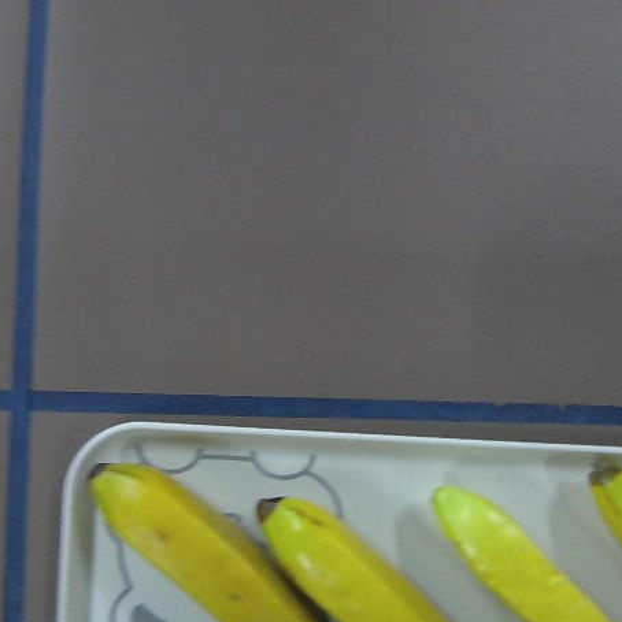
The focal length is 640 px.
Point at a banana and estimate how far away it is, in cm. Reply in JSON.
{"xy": [199, 547], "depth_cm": 27.1}
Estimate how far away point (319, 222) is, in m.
0.33
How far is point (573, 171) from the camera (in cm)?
33.5
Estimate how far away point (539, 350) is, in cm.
32.4
